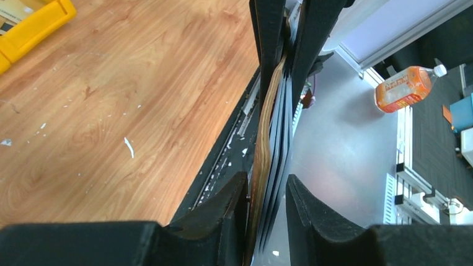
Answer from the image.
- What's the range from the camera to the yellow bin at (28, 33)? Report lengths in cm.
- 34.0 centimetres
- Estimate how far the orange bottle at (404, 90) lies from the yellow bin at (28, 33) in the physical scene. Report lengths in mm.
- 836 millimetres
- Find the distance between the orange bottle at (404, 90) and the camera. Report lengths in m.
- 0.782 metres
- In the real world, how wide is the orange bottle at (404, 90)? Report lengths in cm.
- 10.1 centimetres
